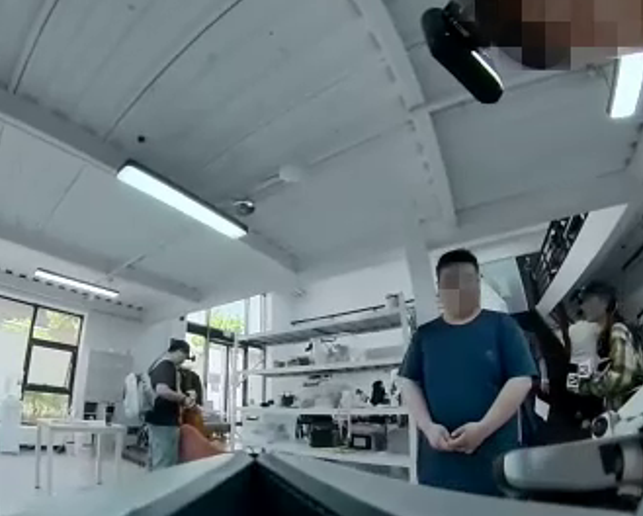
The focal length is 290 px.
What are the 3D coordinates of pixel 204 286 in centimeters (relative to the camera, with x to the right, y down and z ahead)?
(-189.7, 43.7, 452.9)

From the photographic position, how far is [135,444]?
4056mm

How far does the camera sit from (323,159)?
2.363 metres

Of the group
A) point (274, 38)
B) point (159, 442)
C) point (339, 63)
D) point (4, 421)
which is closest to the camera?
point (274, 38)

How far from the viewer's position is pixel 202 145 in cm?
206.1

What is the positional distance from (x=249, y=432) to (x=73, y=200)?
10.484 feet

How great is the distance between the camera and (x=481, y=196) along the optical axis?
2.945 meters

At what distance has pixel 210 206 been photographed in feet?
7.169

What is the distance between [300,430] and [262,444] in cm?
49.2

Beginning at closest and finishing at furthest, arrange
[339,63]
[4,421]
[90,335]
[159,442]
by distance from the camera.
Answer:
[339,63] → [159,442] → [4,421] → [90,335]

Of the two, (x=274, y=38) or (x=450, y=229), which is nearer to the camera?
(x=274, y=38)

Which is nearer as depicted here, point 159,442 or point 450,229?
point 159,442

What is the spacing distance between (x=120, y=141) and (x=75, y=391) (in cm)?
459.5

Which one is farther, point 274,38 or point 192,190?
point 192,190

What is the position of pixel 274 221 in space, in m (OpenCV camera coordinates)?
(-0.482, -0.387, 3.100)

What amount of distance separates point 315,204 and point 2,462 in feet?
16.576

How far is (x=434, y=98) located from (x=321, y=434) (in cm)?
297.7

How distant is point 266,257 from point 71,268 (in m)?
3.037

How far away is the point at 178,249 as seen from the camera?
3369 mm

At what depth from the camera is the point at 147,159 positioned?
6.730ft

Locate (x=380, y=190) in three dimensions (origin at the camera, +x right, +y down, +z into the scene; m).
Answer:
(0.543, -0.620, 2.787)

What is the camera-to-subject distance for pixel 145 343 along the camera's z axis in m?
4.908

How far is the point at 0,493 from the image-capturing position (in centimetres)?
115.3
